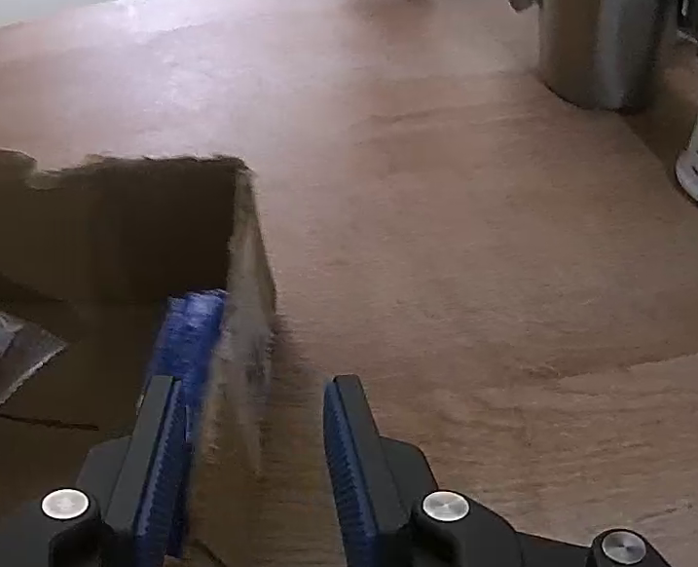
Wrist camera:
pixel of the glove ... not visible
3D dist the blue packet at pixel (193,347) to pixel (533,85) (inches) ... 10
